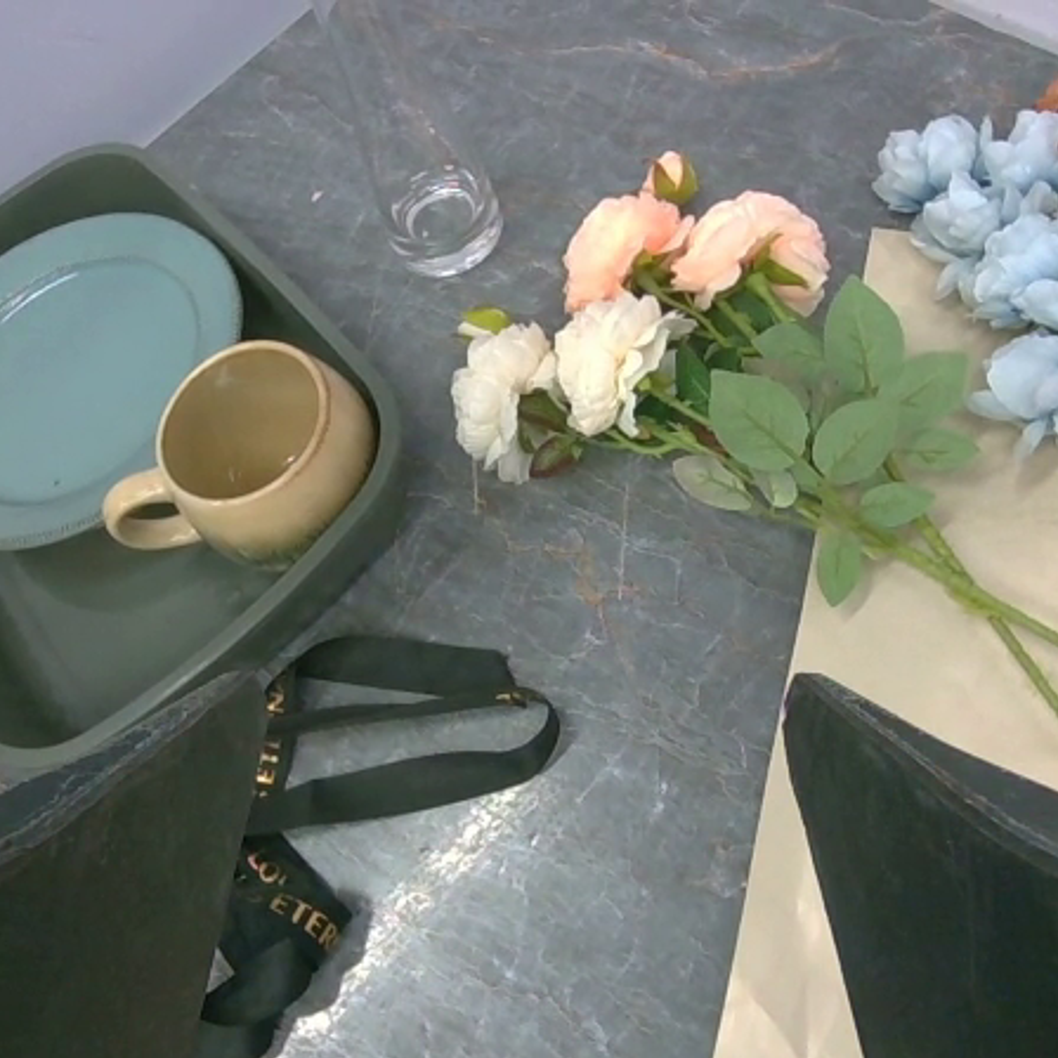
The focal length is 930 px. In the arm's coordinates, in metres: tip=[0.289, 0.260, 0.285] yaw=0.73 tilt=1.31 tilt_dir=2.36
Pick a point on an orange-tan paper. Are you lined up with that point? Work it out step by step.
Orange-tan paper: at (1054, 532)
Spot straight below the gripper: (660, 885)
Error right in the picture ≈ 0.185 m
Error up in the picture ≈ 0.142 m
Picture right, in the arm's axes = (cos(yaw), sin(yaw)) = (cos(0.73), sin(0.73)) = (0.745, 0.667)
Picture up, in the arm's axes = (-sin(yaw), cos(yaw)) = (-0.667, 0.745)
Move = error right × picture right + error up × picture up = 0.185 × (0.745, 0.667) + 0.142 × (-0.667, 0.745) = (0.043, 0.229) m
Target = tip + move = (0.289, 0.260) + (0.043, 0.229) = (0.332, 0.489) m
Length of the move = √(0.043² + 0.229²) = 0.233 m
Lined up (within 0.02 m)? 0.233 ≥ 0.02, so no
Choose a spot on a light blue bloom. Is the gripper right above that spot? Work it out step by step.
Light blue bloom: at (919, 164)
Spot straight below the gripper: (660, 885)
Error right in the picture ≈ 0.154 m
Error up in the picture ≈ 0.331 m
Picture right, in the arm's axes = (cos(yaw), sin(yaw)) = (cos(0.73), sin(0.73)) = (0.745, 0.667)
Picture up, in the arm's axes = (-sin(yaw), cos(yaw)) = (-0.667, 0.745)
Move = error right × picture right + error up × picture up = 0.154 × (0.745, 0.667) + 0.331 × (-0.667, 0.745) = (-0.106, 0.349) m
Target = tip + move = (0.289, 0.260) + (-0.106, 0.349) = (0.183, 0.609) m
Length of the move = √((-0.106)² + 0.349²) = 0.365 m
Lined up (within 0.02 m)? 0.365 ≥ 0.02, so no
